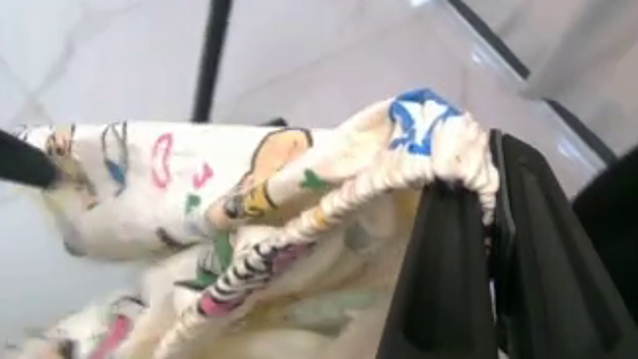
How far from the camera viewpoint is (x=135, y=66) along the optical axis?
3.900 feet

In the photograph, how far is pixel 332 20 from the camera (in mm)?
1378

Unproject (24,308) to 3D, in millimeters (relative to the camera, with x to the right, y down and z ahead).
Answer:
(-388, 174, 942)

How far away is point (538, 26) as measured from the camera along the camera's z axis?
4.489ft

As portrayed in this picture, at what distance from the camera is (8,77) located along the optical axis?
3.655ft

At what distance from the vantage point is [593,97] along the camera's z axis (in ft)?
4.39

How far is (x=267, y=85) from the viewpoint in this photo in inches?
48.99

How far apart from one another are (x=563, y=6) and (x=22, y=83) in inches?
40.57

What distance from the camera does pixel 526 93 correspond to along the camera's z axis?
1386 mm

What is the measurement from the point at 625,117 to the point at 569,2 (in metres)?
0.28

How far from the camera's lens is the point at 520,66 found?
1420 millimetres

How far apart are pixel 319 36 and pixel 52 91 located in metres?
0.51

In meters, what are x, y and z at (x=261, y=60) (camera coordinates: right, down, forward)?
(-0.103, -0.230, 1.272)

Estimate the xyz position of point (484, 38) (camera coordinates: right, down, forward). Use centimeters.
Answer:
(38.9, -33.0, 145.3)

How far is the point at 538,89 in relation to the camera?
137.3 cm
